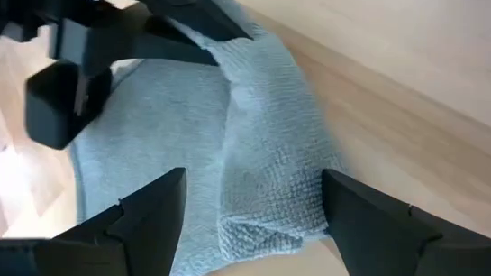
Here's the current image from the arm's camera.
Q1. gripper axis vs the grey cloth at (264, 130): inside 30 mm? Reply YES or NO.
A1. YES.

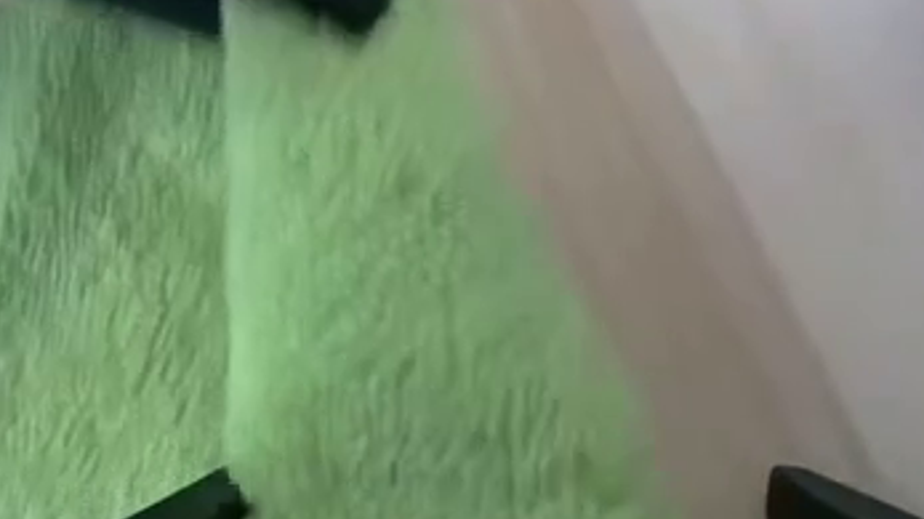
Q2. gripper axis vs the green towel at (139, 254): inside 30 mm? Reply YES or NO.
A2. NO.

